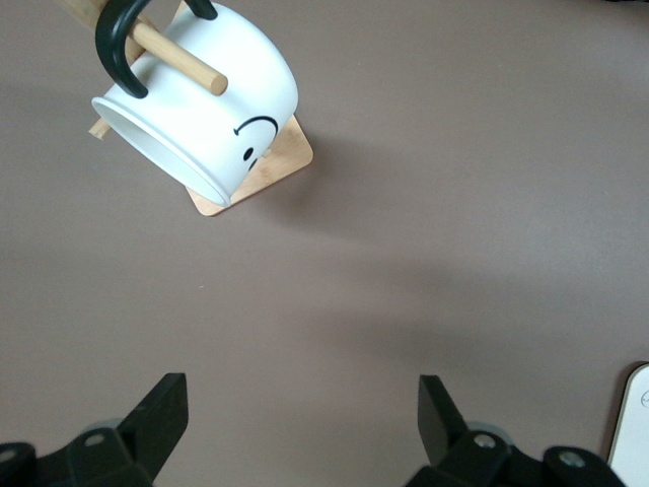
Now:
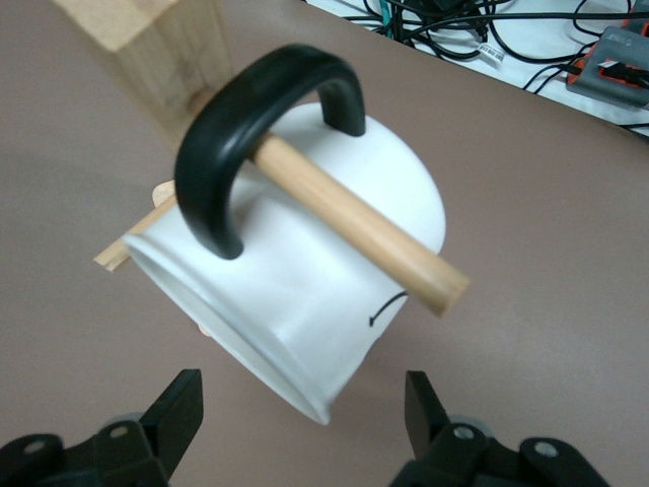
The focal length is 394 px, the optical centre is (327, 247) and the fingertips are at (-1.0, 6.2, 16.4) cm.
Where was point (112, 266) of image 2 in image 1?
[100, 134]
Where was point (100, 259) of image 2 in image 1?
[92, 130]
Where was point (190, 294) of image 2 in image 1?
[133, 131]
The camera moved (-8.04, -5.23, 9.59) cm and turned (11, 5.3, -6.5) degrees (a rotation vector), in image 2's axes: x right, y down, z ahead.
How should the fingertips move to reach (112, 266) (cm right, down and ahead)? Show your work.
Match in image 1: (100, 134)
Lens distortion: small
With the camera's turn undone = (100, 134) rotated by (-11, -5.3, 6.5) degrees = (70, 181)
Disparity in y = 181 - 266 = -85 px
Pixels from centre = 181 - 247 = -66 px
Depth = (focal length × move down - pixels from centre × move ahead) / disparity = (394 × (-5.23) - (-66) × 9.59) / (-85) = (-2060.62 - (-632.94)) / (-85) = -1427.68 / (-85) = 16.8 cm
Right of the camera = (x - centre x) × depth / focal length = (112 - 327) × 16.8 / 394 = -9.2 cm
Down from the camera = (y - centre y) × depth / focal length = (266 - 247) × 16.8 / 394 = 0.8 cm
From the fingertips = (right, down, depth) - fingertips = (-9.2, 0.8, 16.8) - (-1.0, 6.2, 16.4) = (-8.2, -5.4, 0.4) cm
Would the fingertips close on that exact spot? no
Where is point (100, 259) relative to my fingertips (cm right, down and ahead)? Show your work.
Match in image 1: (92, 130)
Lens distortion: small
With the camera's turn undone = (92, 130) rotated by (-11, -5.3, 6.5) degrees = (63, 176)
Disparity in y = 176 - 259 = -83 px
Pixels from centre = 176 - 247 = -71 px
Depth = (focal length × move down - pixels from centre × move ahead) / disparity = (394 × (-5.23) - (-71) × 9.59) / (-83) = (-2060.62 - (-680.89)) / (-83) = -1379.73 / (-83) = 16.6 cm
Right of the camera = (x - centre x) × depth / focal length = (100 - 327) × 16.6 / 394 = -9.6 cm
Down from the camera = (y - centre y) × depth / focal length = (259 - 247) × 16.6 / 394 = 0.5 cm
From the fingertips = (right, down, depth) - fingertips = (-9.6, 0.5, 16.6) - (-1.0, 6.2, 16.4) = (-8.6, -5.7, 0.2) cm
Would the fingertips close on that exact spot? no
